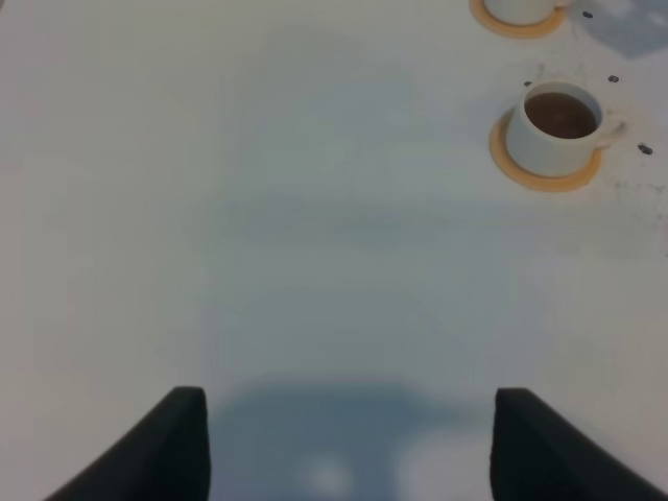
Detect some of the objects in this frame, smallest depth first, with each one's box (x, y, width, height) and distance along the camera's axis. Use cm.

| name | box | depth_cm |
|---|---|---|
| white coffee cup | [505, 80, 122, 97] | 38.3 |
| round wooden coaster | [490, 112, 112, 81] | 41.0 |
| round wooden coaster | [470, 0, 97, 39] | 47.4 |

